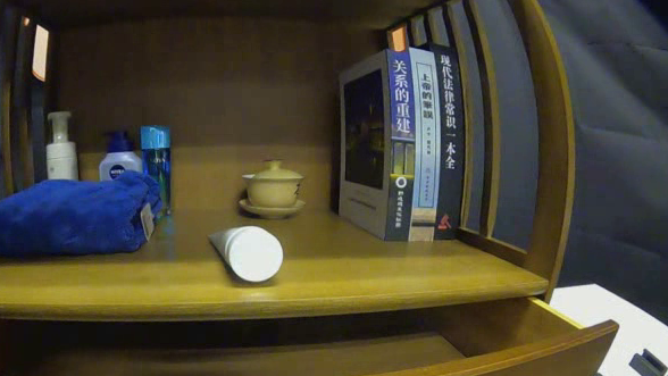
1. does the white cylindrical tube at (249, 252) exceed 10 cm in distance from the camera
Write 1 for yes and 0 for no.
1
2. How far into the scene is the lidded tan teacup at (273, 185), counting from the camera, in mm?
483 mm
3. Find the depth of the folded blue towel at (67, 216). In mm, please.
268 mm
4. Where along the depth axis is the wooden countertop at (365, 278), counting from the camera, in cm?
27.7 cm
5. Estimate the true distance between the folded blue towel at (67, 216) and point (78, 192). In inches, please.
2.7 in
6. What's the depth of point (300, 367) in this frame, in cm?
32.0 cm
